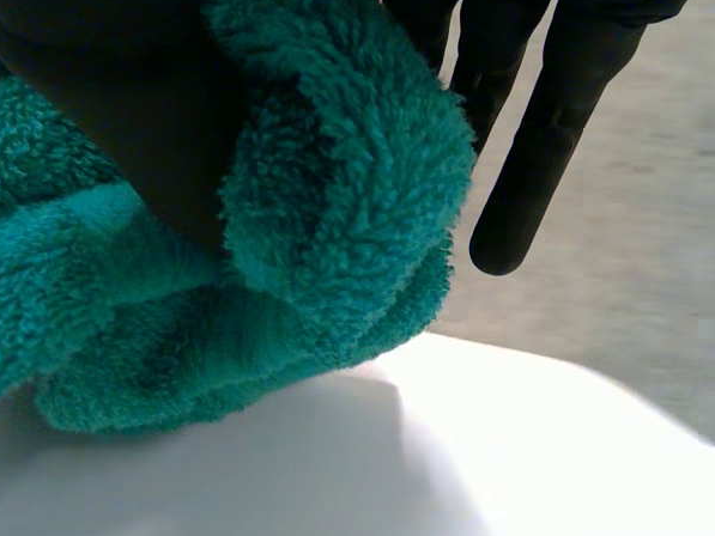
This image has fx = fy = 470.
Query: Report the depth value at point [529, 290]. A rough figure will do.
Result: 496 mm
Query: For this image, is point [573, 326] less than 200 mm away from the camera?
Result: No
Query: Camera-to-point [673, 303] range? A rough figure will do.
Result: 506 mm
Query: distance point [607, 323] and point [661, 241]
A rough figure will do.
Result: 102 mm
Query: Let me know the depth of point [661, 241]. A rough figure will do.
Result: 493 mm
Query: Camera distance of point [618, 138]? A rough figure will do.
Result: 471 mm
Query: Does the gap between the lens and point [653, 276] exceed 850 mm?
Result: No
